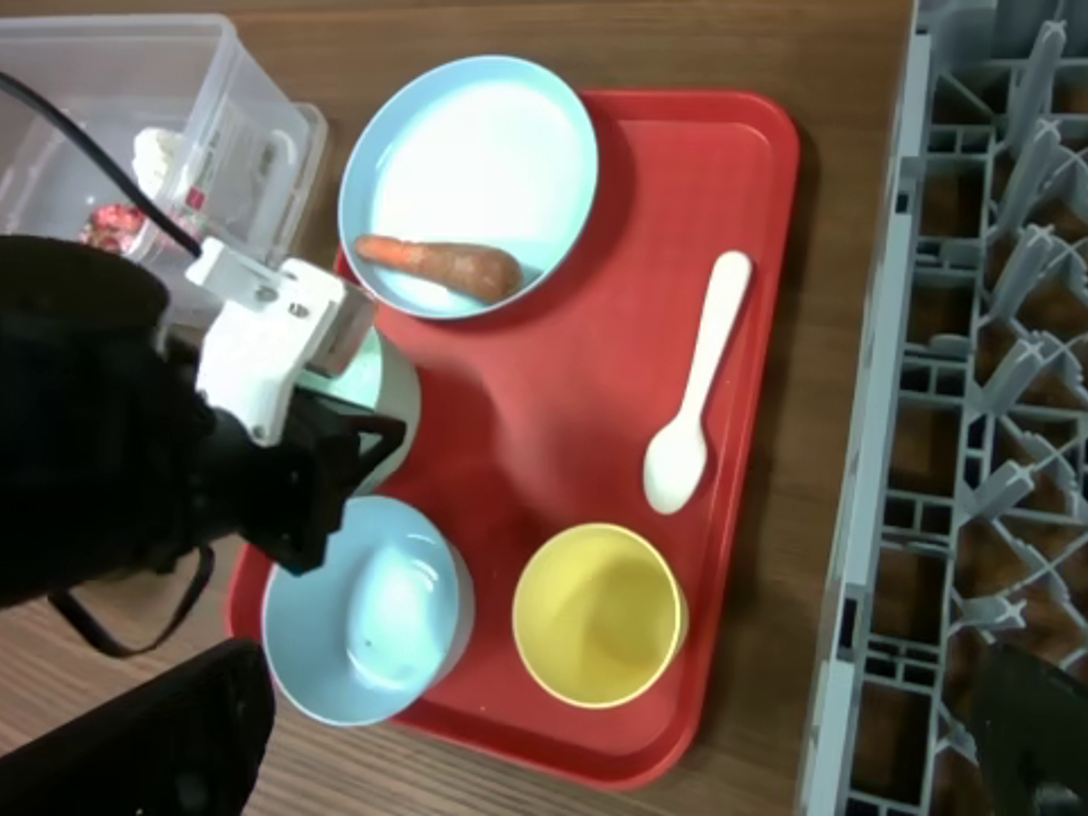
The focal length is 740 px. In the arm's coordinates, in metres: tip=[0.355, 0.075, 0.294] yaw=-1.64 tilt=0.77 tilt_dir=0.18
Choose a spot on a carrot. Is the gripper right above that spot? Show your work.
Carrot: pixel (470, 268)
Where the gripper would land: (759, 650)
Error right in the image ~ -0.160 m
Error up in the image ~ 0.217 m
Image right, in the arm's axes = (cos(yaw), sin(yaw)) = (cos(-1.64), sin(-1.64)) = (-0.069, -0.998)
Image up, in the arm's axes = (-sin(yaw), cos(yaw)) = (0.998, -0.069)
Move = error right * image right + error up * image up = -0.160 * (-0.069, -0.998) + 0.217 * (0.998, -0.069) = (0.228, 0.145) m
Target = tip + move = (0.355, 0.075) + (0.228, 0.145) = (0.583, 0.220) m
Distance to move = sqrt(0.228**2 + 0.145**2) = 0.270 m
Lined up (within 0.02 m)? 0.270 >= 0.02, so no
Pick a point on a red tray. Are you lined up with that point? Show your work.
Red tray: pixel (554, 377)
Where the gripper would land: (759, 650)
Error right in the image ~ -0.116 m
Error up in the image ~ 0.157 m
Image right, in the arm's axes = (cos(yaw), sin(yaw)) = (cos(-1.64), sin(-1.64)) = (-0.069, -0.998)
Image up, in the arm's axes = (-sin(yaw), cos(yaw)) = (0.998, -0.069)
Move = error right * image right + error up * image up = -0.116 * (-0.069, -0.998) + 0.157 * (0.998, -0.069) = (0.165, 0.105) m
Target = tip + move = (0.355, 0.075) + (0.165, 0.105) = (0.520, 0.180) m
Distance to move = sqrt(0.165**2 + 0.105**2) = 0.196 m
Lined up (within 0.02 m)? 0.196 >= 0.02, so no
